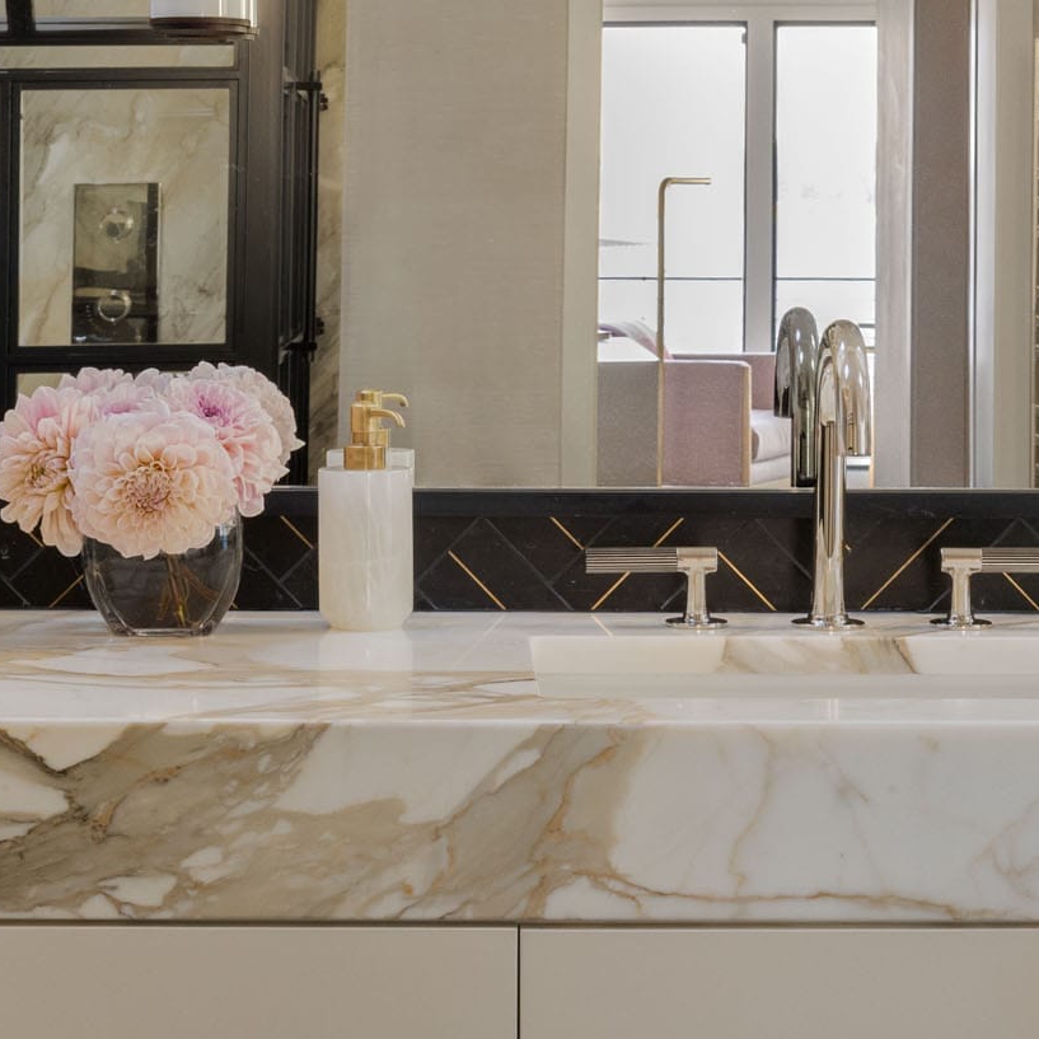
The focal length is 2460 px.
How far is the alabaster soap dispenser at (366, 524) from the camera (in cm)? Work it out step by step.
Endpoints: (367, 390), (364, 630)
Real span ≈ 19.5 cm
Span in pixels = sqrt((367 - 364)^2 + (630 - 390)^2) = 240 px
Distance from the camera = focal length * real span / span in pixels = 2460 * 19.5 / 240 = 199.9 cm
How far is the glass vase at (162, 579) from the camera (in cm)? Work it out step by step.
Endpoints: (84, 571), (241, 571)
Real span ≈ 12.4 cm
Span in pixels = 241 - 84 = 157 px
Distance from the camera = focal length * real span / span in pixels = 2460 * 12.4 / 157 = 194.3 cm
